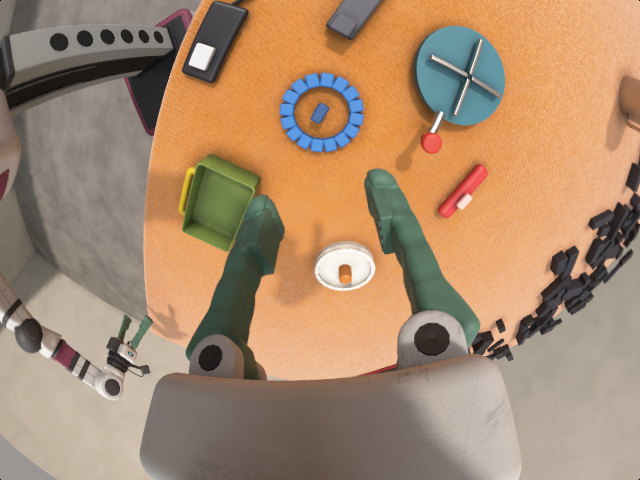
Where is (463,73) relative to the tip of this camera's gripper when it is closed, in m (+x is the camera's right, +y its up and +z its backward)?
(0.187, 0.199, -0.088)

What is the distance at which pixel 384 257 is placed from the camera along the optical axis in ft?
1.573

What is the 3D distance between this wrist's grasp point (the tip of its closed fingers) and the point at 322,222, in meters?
0.294

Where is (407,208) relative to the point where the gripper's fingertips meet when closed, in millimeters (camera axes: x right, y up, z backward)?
(37, -6, 36)

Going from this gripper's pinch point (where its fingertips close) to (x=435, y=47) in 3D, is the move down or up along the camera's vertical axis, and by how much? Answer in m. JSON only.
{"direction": "up", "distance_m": 0.230}

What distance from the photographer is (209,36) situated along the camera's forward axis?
216 mm

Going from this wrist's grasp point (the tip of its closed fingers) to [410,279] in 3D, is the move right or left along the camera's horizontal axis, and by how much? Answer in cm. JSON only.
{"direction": "right", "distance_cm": 2.8}

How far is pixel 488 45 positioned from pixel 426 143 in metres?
0.195

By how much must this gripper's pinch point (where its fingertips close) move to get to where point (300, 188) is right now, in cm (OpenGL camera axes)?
(-3.3, 6.4, -25.1)

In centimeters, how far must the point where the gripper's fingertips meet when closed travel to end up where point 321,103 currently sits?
21.6

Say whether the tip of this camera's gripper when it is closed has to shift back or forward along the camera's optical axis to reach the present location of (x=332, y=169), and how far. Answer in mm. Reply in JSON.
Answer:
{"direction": "forward", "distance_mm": 229}

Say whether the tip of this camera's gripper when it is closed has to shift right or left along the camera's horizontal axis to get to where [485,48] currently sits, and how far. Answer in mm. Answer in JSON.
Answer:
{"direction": "right", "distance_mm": 229}

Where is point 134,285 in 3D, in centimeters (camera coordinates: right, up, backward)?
(-179.8, -44.1, -182.1)

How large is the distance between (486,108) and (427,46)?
128mm

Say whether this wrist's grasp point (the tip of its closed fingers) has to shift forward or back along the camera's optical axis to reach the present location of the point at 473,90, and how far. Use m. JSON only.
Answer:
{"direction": "forward", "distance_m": 0.111}

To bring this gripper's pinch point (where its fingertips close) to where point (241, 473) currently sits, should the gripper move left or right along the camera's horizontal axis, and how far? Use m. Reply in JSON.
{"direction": "left", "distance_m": 0.016}

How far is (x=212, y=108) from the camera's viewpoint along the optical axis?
29.7 centimetres

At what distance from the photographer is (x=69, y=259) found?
1671mm

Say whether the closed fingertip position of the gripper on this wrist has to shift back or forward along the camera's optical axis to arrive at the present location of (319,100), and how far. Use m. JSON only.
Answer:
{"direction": "forward", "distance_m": 0.161}

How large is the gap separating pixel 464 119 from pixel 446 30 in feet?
0.437
